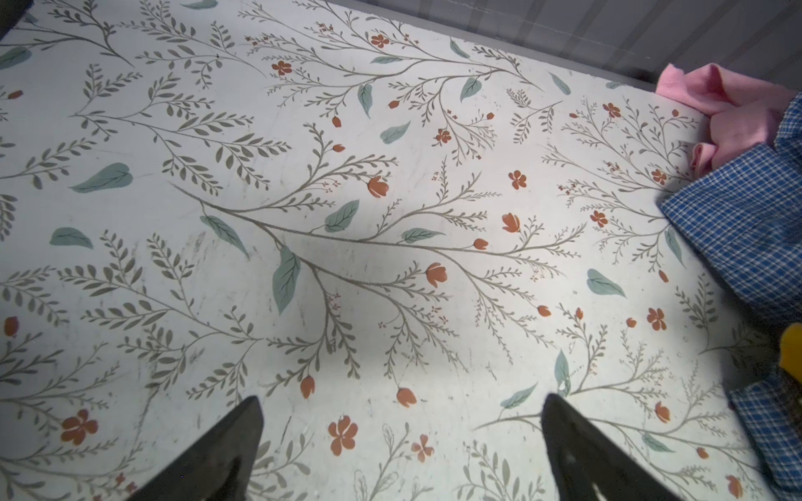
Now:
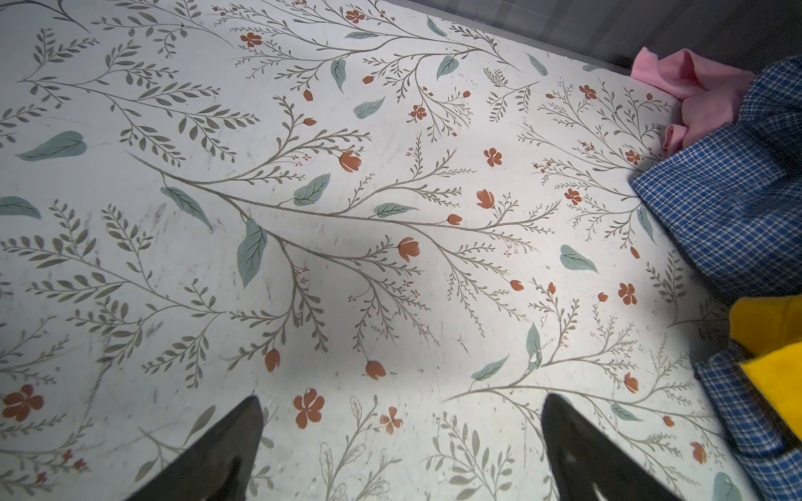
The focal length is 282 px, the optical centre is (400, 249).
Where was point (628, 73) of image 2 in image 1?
[652, 89]
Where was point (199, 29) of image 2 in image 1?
[233, 59]
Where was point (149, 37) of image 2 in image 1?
[188, 69]
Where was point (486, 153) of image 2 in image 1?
[511, 176]
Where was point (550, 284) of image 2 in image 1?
[578, 310]
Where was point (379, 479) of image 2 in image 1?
out of view
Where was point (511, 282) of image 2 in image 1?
[539, 307]
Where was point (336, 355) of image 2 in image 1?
[368, 381]
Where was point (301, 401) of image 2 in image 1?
[335, 428]
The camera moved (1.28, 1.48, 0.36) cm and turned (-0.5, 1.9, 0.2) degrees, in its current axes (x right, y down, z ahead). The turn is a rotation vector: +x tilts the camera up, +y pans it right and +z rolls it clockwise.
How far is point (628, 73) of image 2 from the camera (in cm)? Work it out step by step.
In image 1: (652, 89)
Lens distortion: small, but non-square pixels can throw off triangulation
Depth by eye ≈ 32.0 cm
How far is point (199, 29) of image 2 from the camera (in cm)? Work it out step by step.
In image 1: (233, 59)
Lens distortion: small, but non-square pixels can throw off triangulation
Depth by eye ≈ 21.8 cm
